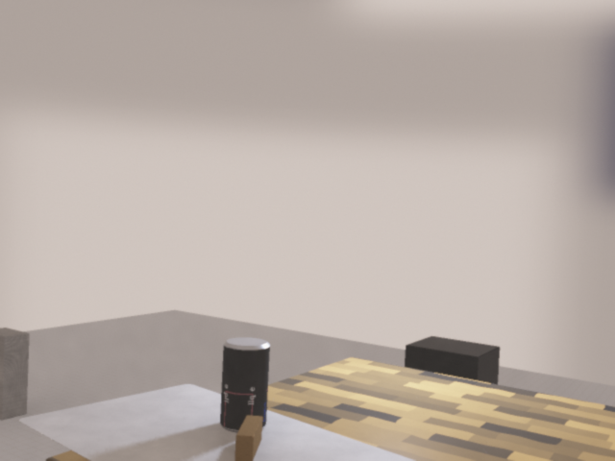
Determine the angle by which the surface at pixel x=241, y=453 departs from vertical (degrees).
0
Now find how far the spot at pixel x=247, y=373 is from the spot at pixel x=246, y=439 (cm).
11.5
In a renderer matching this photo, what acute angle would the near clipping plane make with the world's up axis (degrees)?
2
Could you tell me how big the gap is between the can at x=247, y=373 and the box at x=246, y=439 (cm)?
1.9
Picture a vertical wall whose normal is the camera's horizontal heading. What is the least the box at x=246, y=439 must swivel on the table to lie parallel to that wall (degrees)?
86
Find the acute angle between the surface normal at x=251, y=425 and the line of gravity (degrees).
1
